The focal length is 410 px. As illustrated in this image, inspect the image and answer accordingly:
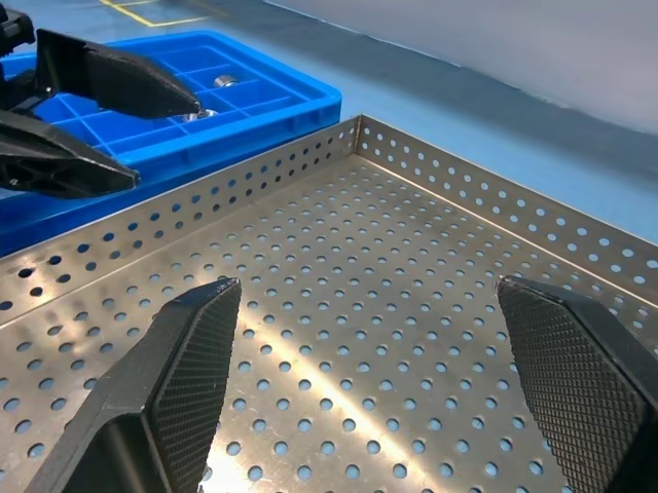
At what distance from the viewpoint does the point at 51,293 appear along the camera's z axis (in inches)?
9.49

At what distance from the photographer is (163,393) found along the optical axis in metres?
0.061

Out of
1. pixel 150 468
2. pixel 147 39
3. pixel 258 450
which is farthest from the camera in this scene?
pixel 147 39

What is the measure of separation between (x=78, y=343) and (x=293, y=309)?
124 millimetres

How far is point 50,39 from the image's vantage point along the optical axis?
0.180 meters

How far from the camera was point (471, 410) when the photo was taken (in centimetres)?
21.7

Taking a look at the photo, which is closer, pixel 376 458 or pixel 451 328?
pixel 376 458

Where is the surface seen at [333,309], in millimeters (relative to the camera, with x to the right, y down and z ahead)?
(5, 40, 261)

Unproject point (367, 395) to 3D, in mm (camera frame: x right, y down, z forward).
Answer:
(23, 81, 220)

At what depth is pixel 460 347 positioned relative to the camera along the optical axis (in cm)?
24.8

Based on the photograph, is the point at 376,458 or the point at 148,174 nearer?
the point at 376,458

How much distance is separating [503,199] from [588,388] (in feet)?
0.923

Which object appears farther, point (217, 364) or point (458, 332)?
point (458, 332)

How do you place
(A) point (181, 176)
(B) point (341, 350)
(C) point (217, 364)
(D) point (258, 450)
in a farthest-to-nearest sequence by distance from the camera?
(A) point (181, 176)
(B) point (341, 350)
(D) point (258, 450)
(C) point (217, 364)

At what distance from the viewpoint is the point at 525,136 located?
45.8 centimetres

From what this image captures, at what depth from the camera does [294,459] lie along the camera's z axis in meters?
0.190

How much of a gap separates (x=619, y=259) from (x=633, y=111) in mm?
308

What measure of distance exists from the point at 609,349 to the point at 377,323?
0.197 metres

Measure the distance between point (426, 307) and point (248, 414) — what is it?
13.2cm

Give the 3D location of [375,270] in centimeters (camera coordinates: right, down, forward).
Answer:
(3.6, 1.6, 28.8)

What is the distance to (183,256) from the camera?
28.1cm

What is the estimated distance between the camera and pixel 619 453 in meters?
0.061

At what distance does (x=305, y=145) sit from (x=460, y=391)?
22.9 cm
